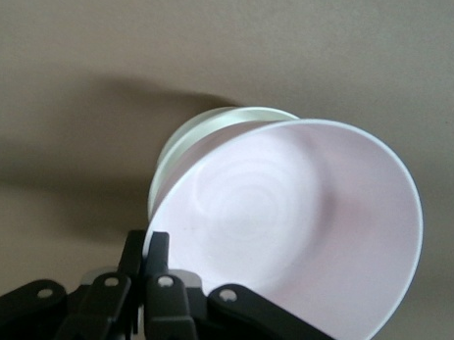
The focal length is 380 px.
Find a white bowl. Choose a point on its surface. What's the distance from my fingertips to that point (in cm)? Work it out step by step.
Where the fingertips would meet: at (147, 269), depth ~ 16.4 cm
White bowl: at (298, 210), depth ~ 19.6 cm
Ahead = object depth - fingertip depth = 19.6 - 16.4 = 3.2 cm
Right of the fingertips ~ 7.6 cm
Down from the fingertips ~ -1.9 cm
Distance = sqrt(ahead**2 + right**2 + down**2) = sqrt(3.2**2 + 7.6**2 + (-1.9)**2) = 8.5 cm
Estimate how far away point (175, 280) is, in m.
0.120
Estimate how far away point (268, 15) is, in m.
0.244
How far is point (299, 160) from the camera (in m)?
0.190
